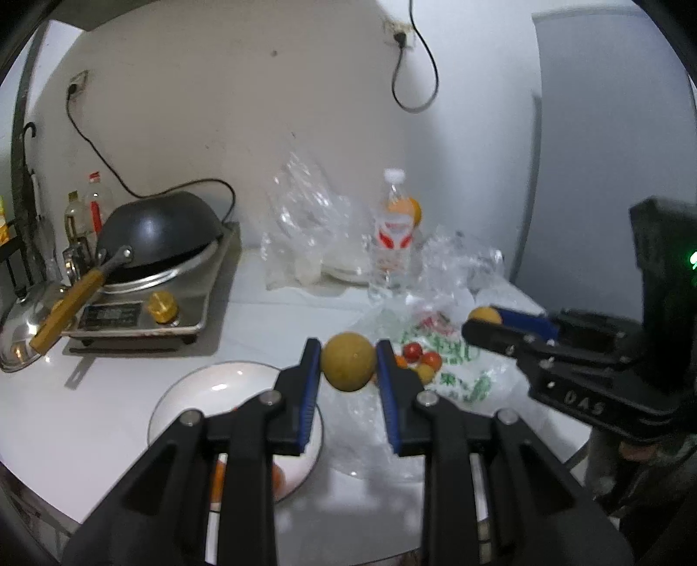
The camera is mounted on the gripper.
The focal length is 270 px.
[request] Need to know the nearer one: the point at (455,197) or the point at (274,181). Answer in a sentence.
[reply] The nearer to the camera, of the point at (455,197) and the point at (274,181), is the point at (274,181).
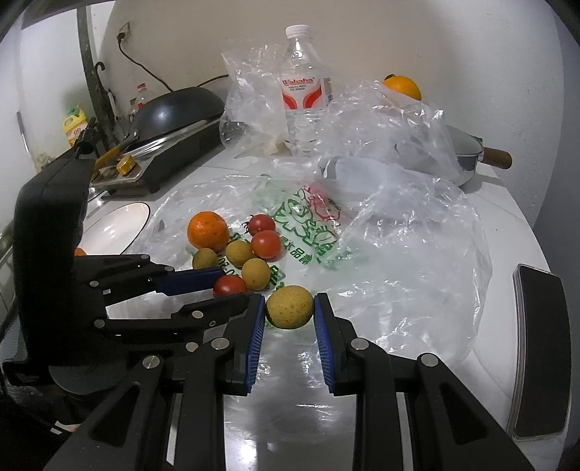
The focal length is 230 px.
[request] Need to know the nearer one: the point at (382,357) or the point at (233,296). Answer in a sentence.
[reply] The nearer to the camera, of the point at (382,357) and the point at (233,296), is the point at (382,357).
